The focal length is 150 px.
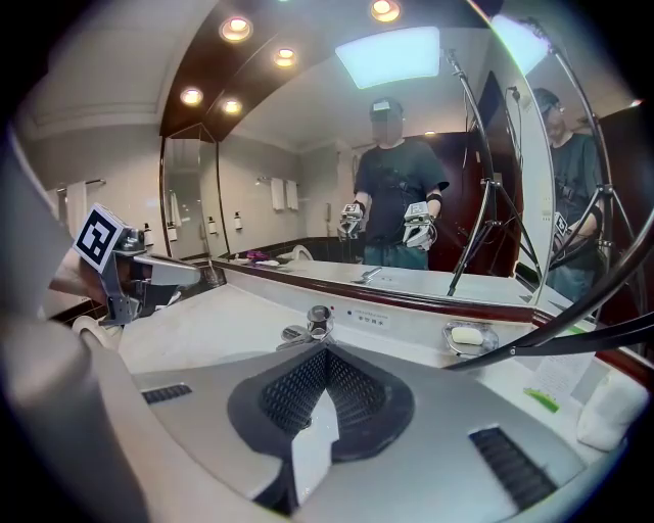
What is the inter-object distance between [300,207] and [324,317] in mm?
1948

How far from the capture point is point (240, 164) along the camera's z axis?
1.296 m

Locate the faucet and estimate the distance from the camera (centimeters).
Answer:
(312, 324), 29.9 centimeters

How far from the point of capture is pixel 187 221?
3.374 ft

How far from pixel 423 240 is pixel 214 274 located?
1.069m

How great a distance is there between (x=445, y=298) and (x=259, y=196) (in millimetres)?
1794

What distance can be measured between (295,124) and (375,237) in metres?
1.658

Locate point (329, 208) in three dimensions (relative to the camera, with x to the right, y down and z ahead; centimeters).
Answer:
(1.5, -71.6, 192.3)

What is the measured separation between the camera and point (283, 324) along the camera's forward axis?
446mm

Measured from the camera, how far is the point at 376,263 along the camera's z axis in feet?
3.031

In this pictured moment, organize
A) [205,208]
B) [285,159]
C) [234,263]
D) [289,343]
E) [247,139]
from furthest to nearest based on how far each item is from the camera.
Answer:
[285,159]
[247,139]
[205,208]
[234,263]
[289,343]

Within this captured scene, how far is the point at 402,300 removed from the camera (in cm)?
30.5

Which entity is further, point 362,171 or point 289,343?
point 362,171

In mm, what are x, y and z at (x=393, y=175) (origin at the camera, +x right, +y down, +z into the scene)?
(353, -481, 728)

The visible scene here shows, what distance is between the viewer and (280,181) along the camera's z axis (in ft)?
5.425

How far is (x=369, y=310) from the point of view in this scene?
35.5 cm

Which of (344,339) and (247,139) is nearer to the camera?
(344,339)

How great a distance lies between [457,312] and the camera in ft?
0.804
